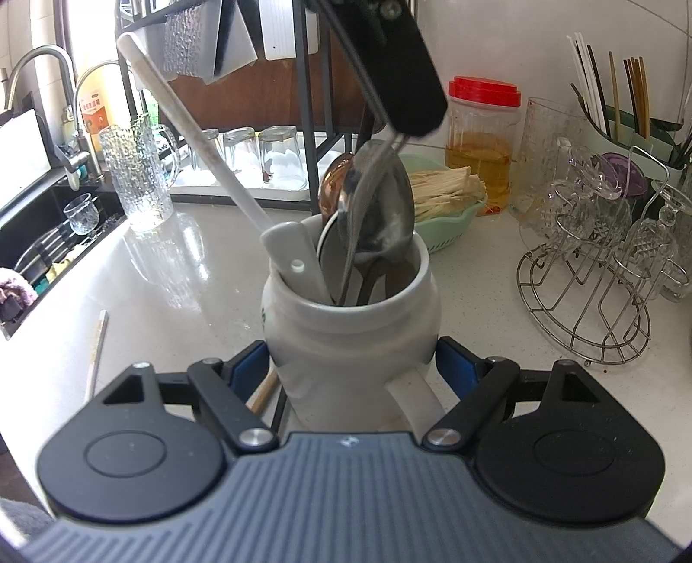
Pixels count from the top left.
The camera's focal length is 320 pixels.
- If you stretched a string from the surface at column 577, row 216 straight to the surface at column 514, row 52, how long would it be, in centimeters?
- approx. 25.4 cm
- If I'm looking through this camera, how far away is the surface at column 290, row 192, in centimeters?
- approx. 39.7 cm
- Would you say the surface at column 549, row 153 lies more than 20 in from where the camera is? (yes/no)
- no
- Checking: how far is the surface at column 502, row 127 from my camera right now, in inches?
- approx. 12.6 in
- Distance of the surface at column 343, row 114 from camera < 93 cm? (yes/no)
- yes
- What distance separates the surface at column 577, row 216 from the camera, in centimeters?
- approx. 23.7 cm
